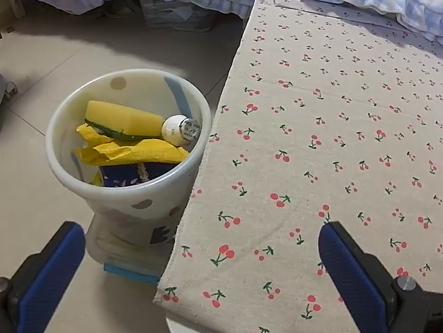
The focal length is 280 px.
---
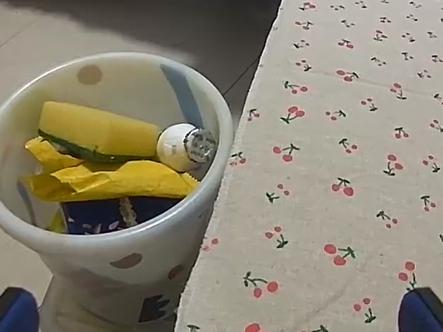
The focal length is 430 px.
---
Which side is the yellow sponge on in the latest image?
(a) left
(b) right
a
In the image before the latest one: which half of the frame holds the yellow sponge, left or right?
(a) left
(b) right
a
